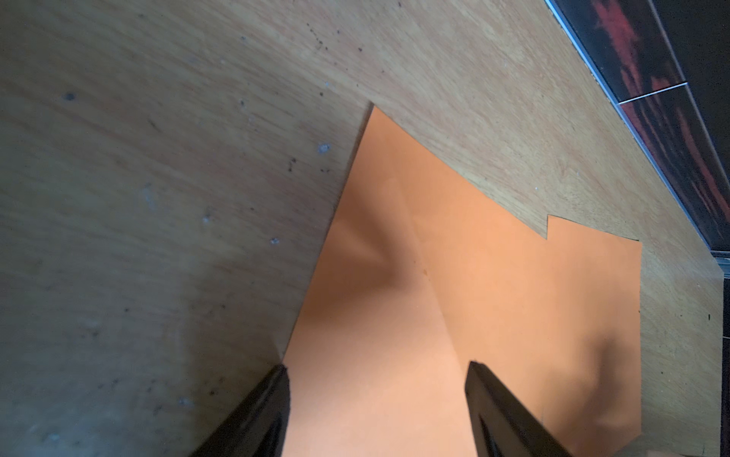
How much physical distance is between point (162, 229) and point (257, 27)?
0.267 feet

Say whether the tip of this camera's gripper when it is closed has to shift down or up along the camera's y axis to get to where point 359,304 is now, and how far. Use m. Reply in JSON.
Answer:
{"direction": "up", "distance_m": 0.019}

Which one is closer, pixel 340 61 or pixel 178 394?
pixel 178 394

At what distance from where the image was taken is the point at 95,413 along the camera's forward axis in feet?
0.247

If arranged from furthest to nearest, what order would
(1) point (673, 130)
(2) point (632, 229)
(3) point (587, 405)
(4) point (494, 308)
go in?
(1) point (673, 130) > (2) point (632, 229) > (3) point (587, 405) > (4) point (494, 308)

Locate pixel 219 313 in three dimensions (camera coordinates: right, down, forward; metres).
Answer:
(-0.055, 0.027, 0.091)

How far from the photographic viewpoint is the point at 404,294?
130 millimetres

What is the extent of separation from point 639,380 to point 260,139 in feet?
1.379

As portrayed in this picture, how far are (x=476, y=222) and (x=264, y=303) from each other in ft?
0.412

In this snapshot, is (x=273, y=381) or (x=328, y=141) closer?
(x=273, y=381)

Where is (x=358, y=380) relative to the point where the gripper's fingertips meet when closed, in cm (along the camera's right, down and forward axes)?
(-0.7, 1.2, 2.0)

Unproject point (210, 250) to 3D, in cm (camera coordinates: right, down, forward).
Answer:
(-5.8, 0.6, 9.1)

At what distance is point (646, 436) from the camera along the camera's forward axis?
0.282m

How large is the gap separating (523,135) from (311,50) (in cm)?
15.9

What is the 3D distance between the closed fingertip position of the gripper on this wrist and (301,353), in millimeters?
31

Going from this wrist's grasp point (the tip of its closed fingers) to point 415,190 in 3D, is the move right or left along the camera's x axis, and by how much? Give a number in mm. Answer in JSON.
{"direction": "right", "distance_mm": 22}

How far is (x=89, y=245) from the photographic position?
0.251ft

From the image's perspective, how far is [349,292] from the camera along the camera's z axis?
4.55 inches

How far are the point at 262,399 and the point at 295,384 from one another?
0.076ft

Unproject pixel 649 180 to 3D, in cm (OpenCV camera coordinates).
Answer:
(35.1, -6.1, 32.5)

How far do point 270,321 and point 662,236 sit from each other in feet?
1.606

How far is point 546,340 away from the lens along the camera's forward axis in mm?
189

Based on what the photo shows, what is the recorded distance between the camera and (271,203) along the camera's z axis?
0.333ft

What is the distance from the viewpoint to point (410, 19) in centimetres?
14.1

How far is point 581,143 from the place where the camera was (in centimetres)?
23.5

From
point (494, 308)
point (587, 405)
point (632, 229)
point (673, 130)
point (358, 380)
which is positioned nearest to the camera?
point (358, 380)

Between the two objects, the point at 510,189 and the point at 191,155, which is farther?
the point at 510,189
